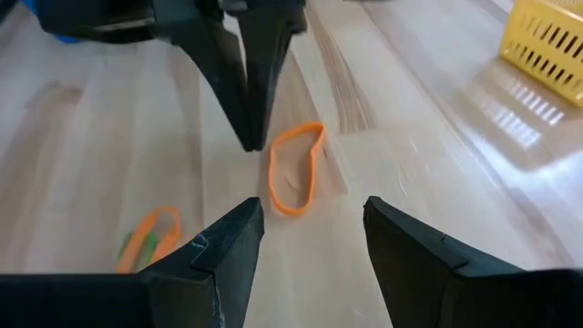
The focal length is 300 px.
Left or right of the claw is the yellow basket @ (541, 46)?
Right.

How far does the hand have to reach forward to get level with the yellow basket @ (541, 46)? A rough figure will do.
Around 0.17 m.

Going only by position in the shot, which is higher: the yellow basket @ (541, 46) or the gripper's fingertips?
The yellow basket @ (541, 46).

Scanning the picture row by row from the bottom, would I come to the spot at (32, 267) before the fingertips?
Yes.

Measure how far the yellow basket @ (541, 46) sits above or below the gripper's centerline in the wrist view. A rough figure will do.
Up: 0.06 m.

